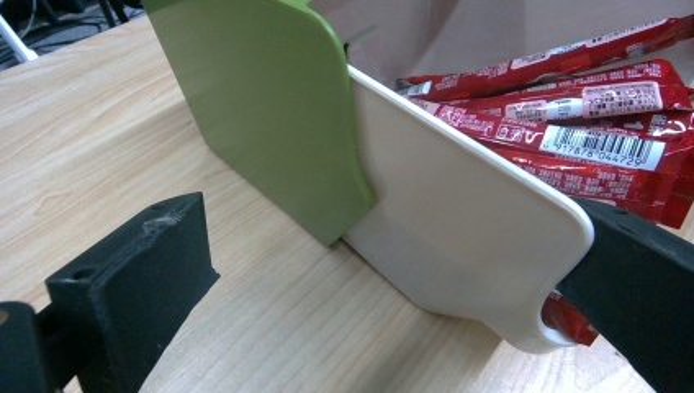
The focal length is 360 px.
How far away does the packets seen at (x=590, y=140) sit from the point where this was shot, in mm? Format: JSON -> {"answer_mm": 128}
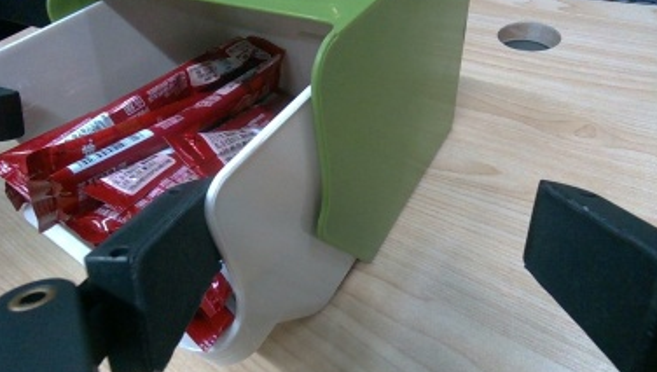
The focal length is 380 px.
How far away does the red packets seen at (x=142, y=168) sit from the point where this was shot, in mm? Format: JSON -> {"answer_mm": 160}
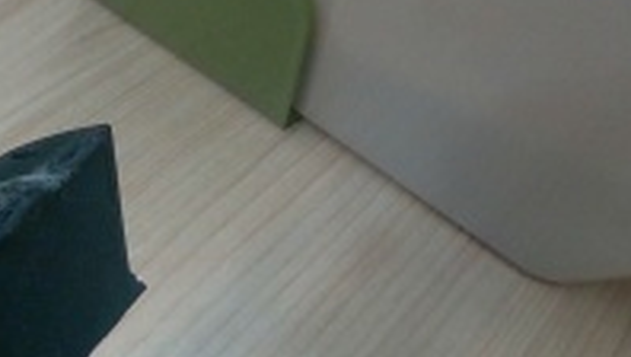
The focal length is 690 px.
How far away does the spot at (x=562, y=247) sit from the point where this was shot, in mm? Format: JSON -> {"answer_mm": 157}
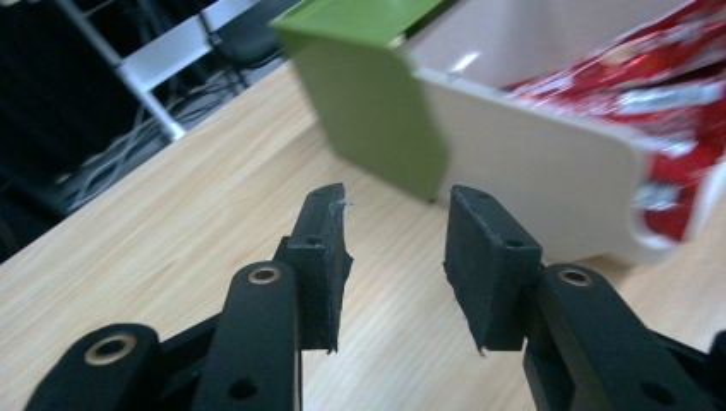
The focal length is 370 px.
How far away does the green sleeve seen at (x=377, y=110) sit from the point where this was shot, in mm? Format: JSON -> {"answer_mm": 236}
